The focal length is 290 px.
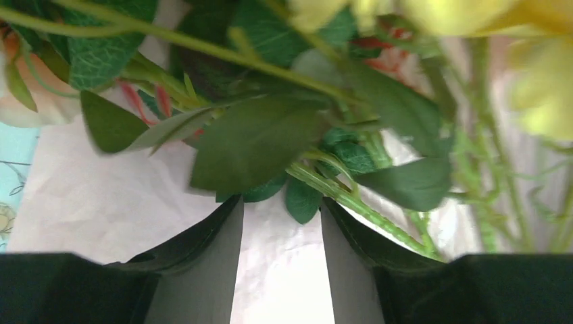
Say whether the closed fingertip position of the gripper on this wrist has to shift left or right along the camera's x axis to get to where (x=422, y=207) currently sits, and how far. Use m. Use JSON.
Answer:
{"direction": "right", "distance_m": 0.056}

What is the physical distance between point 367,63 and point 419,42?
0.071ft

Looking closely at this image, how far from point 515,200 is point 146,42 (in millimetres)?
190

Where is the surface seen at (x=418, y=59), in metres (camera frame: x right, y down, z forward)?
(0.053, -0.044, 0.118)

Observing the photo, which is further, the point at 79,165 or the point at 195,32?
the point at 79,165

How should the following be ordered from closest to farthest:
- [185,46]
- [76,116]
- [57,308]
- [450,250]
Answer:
[57,308] < [185,46] < [76,116] < [450,250]

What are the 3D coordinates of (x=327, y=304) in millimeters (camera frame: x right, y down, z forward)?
(24, 85, 176)

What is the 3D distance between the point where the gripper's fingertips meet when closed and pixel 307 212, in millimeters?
14

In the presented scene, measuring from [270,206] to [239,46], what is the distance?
0.261ft

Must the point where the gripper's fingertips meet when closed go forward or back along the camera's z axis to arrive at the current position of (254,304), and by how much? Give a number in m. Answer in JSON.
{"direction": "forward", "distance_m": 0.026}

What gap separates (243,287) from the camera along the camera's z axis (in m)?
0.171

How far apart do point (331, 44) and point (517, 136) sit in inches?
4.02

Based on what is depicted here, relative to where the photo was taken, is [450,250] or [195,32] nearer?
[195,32]

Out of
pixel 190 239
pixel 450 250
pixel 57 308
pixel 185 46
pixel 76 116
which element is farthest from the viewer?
pixel 450 250

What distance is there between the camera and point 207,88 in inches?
4.64

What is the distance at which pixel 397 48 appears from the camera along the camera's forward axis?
11.5 centimetres

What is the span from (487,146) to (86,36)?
6.65 inches

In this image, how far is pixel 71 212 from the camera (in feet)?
0.498

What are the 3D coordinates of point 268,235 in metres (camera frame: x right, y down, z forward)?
(-0.011, 0.038, 0.158)

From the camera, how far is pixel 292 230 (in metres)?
0.157

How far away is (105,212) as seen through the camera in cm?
15.2

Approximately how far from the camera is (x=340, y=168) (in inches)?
5.31

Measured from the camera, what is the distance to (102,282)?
40 millimetres

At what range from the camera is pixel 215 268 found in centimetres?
8.8

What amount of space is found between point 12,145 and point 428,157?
0.189m

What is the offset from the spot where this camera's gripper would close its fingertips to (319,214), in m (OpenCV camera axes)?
(0.019, 0.007, 0.004)

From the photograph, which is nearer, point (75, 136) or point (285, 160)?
point (285, 160)
